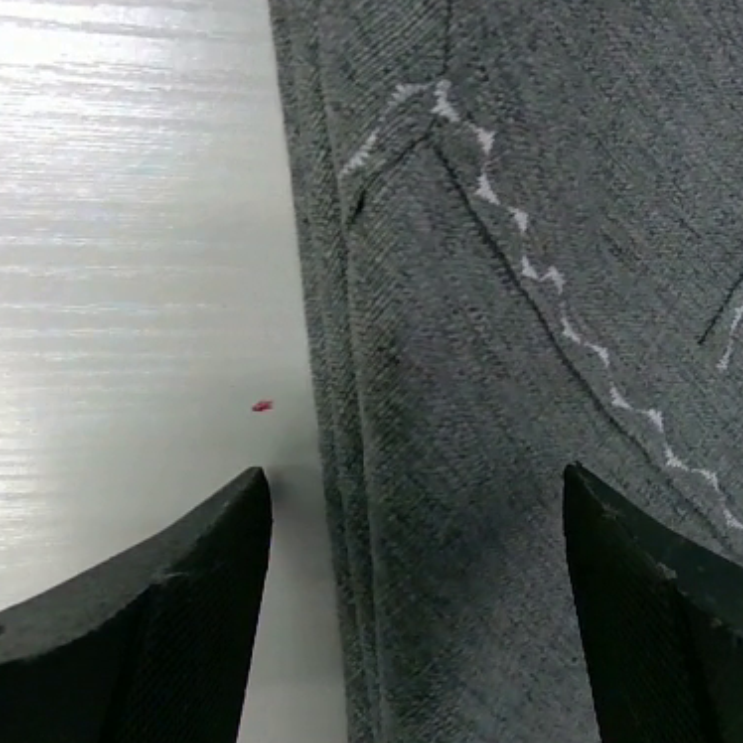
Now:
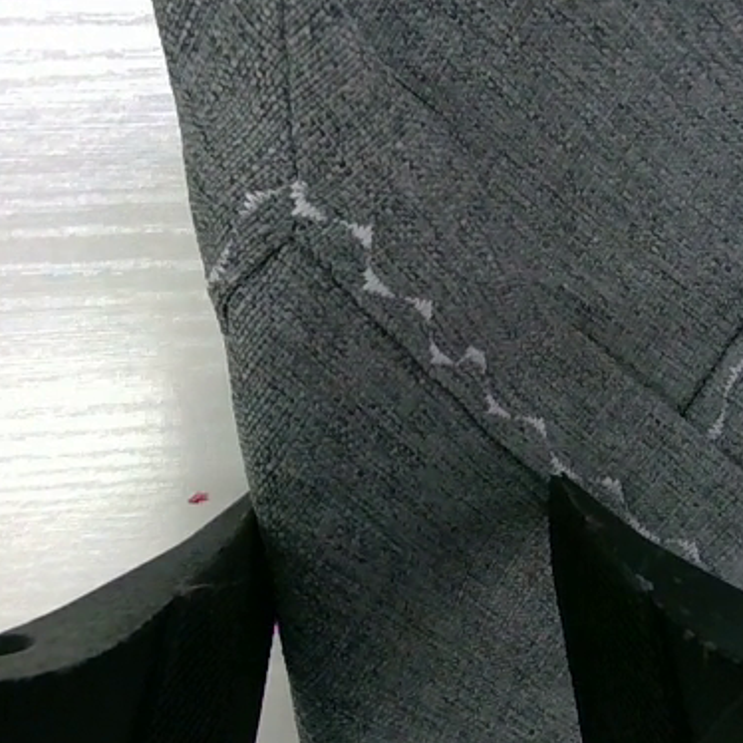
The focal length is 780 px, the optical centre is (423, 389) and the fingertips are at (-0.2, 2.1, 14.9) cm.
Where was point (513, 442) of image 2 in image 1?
[582, 366]
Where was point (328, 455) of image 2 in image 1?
[440, 349]
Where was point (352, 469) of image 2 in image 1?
[455, 367]
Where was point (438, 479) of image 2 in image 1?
[518, 394]
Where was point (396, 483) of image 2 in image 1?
[485, 390]
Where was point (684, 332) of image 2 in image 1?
[697, 275]
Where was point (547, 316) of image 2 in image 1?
[605, 255]
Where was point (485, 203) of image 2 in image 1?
[577, 131]
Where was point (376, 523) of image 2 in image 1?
[471, 424]
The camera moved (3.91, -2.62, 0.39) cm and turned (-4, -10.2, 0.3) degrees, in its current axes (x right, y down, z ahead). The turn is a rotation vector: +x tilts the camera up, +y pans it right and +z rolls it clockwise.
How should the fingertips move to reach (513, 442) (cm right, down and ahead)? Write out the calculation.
In image 1: (582, 366)
Lens distortion: small
With the camera's turn undone = (582, 366) rotated by (4, 10.2, -0.3) degrees = (735, 307)
Parallax in x = 735 − 513 = 222 px
Pixels from centre = 735 − 423 = 312 px
Depth = (focal length × move right − pixels from centre × move ahead) ÷ parallax = (780 × 3.91 − 312 × 0.39) ÷ 222 = (3049.8 − 121.68) ÷ 222 = 2928.12 ÷ 222 = 13.2 cm
Right of the camera = (x − centre x) × depth ÷ focal length = (513 − 423) × 13.2 ÷ 780 = 1.5 cm
Down from the camera = (y − centre y) × depth ÷ focal length = (442 − 389) × 13.2 ÷ 780 = 0.9 cm
Offset = (right, down, depth) − fingertips = (1.5, 0.9, 13.2) − (-0.2, 2.1, 14.9) = (1.7, -1.2, -1.7) cm
Is that point where the fingertips would close? no
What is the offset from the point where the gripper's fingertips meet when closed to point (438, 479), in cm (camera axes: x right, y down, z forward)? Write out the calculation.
In image 1: (518, 394)
Lens distortion: small
With the camera's turn undone = (518, 394) rotated by (4, 10.2, -0.3) degrees = (664, 338)
Parallax in x = 664 − 438 = 226 px
Pixels from centre = 664 − 423 = 241 px
Depth = (focal length × move right − pixels from centre × move ahead) ÷ parallax = (780 × 3.91 − 241 × 0.39) ÷ 226 = (3049.8 − 93.99) ÷ 226 = 2955.81 ÷ 226 = 13.1 cm
Right of the camera = (x − centre x) × depth ÷ focal length = (438 − 423) × 13.1 ÷ 780 = 0.3 cm
Down from the camera = (y − centre y) × depth ÷ focal length = (479 − 389) × 13.1 ÷ 780 = 1.5 cm
Offset = (right, down, depth) − fingertips = (0.3, 1.5, 13.1) − (-0.2, 2.1, 14.9) = (0.5, -0.6, -1.8) cm
Is that point where the fingertips would close? maybe
